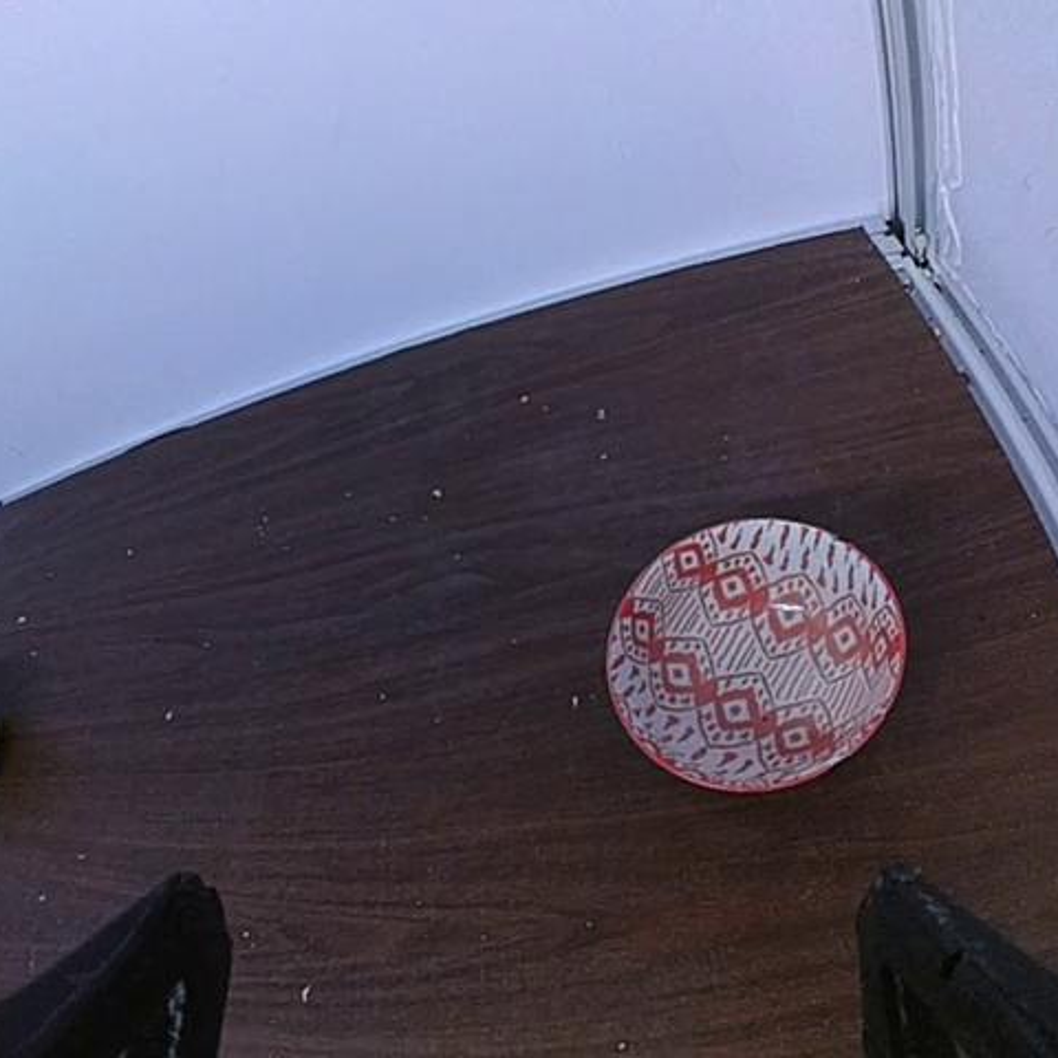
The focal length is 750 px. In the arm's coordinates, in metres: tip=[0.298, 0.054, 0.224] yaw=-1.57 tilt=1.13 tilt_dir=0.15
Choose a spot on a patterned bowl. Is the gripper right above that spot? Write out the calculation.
Patterned bowl: pixel (759, 640)
Spot straight below the gripper: (712, 994)
Error right in the image ≈ 0.041 m
Error up in the image ≈ 0.148 m
Image right, in the arm's axes = (cos(yaw), sin(yaw)) = (cos(-1.57), sin(-1.57)) = (0.001, -1.000)
Image up, in the arm's axes = (-sin(yaw), cos(yaw)) = (1.000, 0.001)
Move = error right * image right + error up * image up = 0.041 * (0.001, -1.000) + 0.148 * (1.000, 0.001) = (0.148, -0.041) m
New position = tip + move = (0.298, 0.054) + (0.148, -0.041) = (0.446, 0.013) m
Length of the move = sqrt(0.148^2 + (-0.041)^2) = 0.154 m
Lined up (within 0.02 m)? 0.154 >= 0.02, so no
